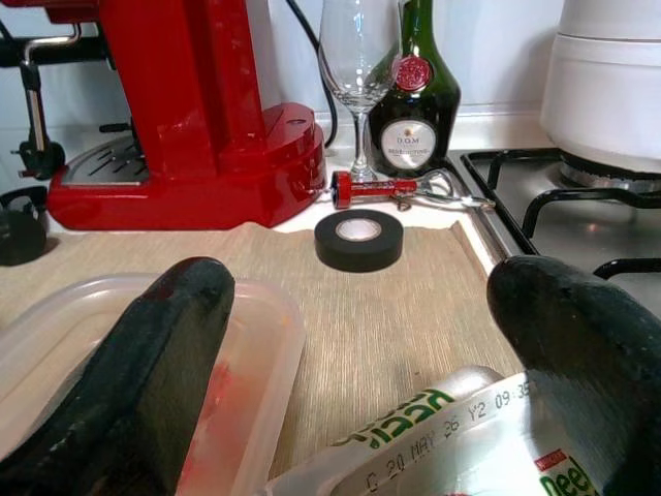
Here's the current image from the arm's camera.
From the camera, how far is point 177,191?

363 mm

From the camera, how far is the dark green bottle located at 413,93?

403 mm

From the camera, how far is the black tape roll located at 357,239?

329 mm

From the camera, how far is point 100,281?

214 mm

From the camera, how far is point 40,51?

371 mm

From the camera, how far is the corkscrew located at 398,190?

397 mm

